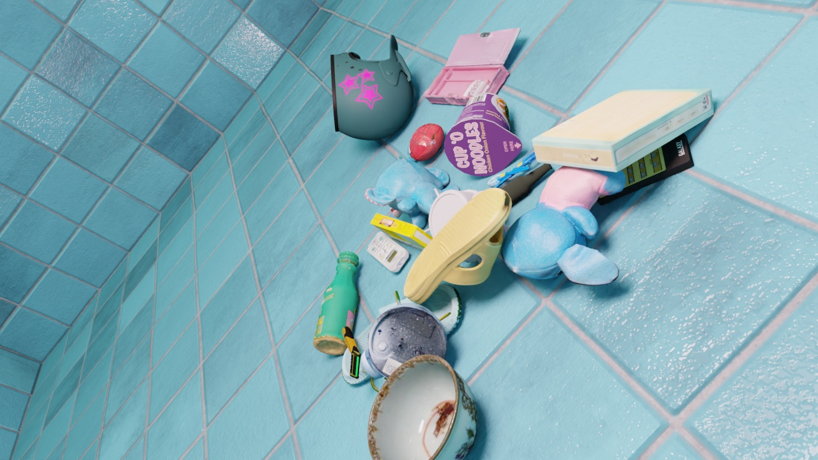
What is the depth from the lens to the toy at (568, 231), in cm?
79.4
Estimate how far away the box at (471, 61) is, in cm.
128.2
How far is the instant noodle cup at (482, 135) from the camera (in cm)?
106.3
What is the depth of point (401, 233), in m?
1.078
